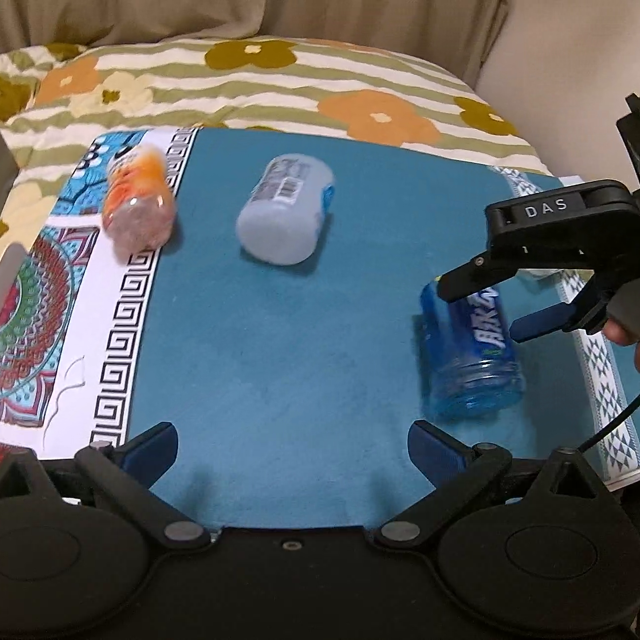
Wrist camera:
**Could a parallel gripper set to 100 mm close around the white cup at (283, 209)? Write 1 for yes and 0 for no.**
1

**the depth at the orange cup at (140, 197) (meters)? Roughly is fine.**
0.23 m

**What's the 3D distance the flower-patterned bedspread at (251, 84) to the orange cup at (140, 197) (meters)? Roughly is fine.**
0.75 m

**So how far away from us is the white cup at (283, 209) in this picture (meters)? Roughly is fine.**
0.24 m

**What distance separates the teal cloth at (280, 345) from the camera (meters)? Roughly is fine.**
0.26 m

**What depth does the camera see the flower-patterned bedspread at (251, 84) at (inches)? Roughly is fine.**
30 in

